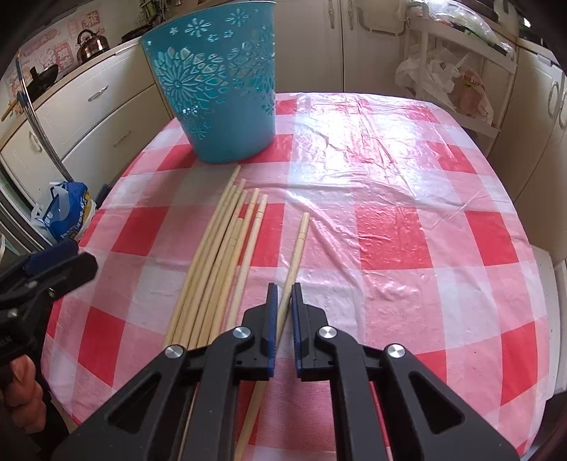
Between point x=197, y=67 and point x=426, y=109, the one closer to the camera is point x=197, y=67.
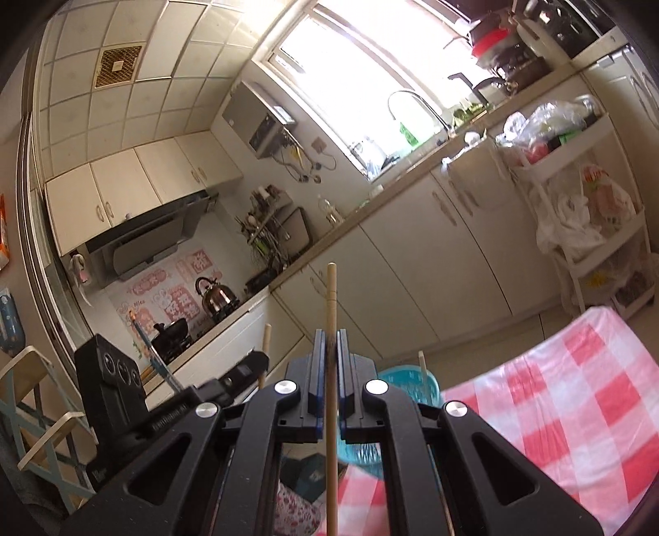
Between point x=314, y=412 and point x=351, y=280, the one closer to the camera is point x=314, y=412.
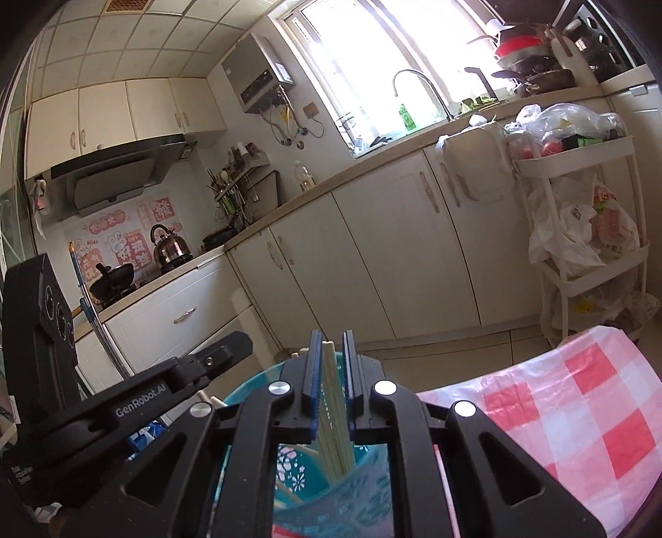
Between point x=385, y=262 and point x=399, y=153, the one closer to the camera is point x=399, y=153.
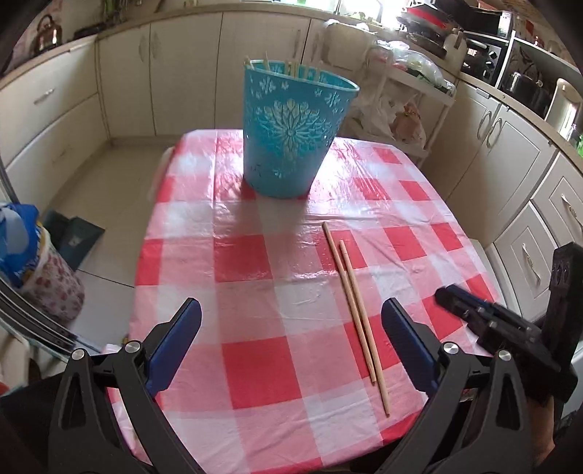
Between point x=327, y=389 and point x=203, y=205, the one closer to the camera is point x=327, y=389.
